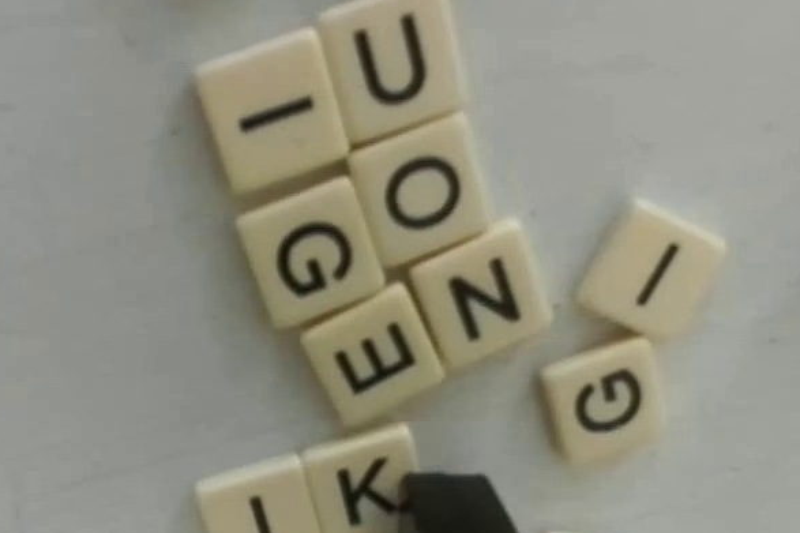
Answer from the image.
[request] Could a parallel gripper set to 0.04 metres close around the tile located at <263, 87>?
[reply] yes
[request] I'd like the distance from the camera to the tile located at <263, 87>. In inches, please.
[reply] Depth: 5.7 inches.
